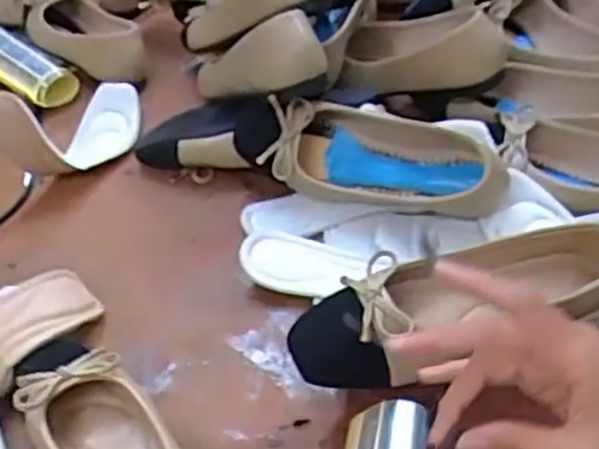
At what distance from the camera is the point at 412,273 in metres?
0.507

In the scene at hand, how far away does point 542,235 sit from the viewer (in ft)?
1.639

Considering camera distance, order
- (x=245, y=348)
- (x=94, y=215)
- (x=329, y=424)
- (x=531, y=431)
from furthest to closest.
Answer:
(x=94, y=215) > (x=245, y=348) > (x=329, y=424) > (x=531, y=431)

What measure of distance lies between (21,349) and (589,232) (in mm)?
418

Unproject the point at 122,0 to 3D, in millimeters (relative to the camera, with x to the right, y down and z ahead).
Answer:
(-223, -283, 929)

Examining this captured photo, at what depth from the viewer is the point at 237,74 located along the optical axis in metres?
0.645

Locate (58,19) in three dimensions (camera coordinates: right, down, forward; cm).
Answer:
(-30.6, -26.0, 93.6)

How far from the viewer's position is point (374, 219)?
2.064ft

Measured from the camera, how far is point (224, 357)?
0.570 meters

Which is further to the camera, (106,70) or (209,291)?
(106,70)

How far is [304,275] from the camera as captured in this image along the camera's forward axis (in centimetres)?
58.4

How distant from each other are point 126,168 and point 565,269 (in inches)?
16.74

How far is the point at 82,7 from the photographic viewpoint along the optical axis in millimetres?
901

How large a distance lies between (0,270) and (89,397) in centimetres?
19.2

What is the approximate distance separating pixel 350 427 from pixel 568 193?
0.276m

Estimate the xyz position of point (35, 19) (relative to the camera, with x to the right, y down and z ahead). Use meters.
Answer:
(-0.317, -0.246, 0.886)

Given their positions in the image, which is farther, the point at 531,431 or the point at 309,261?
the point at 309,261

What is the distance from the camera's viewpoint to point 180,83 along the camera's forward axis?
0.826 meters

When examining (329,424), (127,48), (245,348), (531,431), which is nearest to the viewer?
(531,431)

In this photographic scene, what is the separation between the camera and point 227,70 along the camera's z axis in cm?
65.3

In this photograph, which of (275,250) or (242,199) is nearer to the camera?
(275,250)

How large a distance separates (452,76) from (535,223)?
174 mm
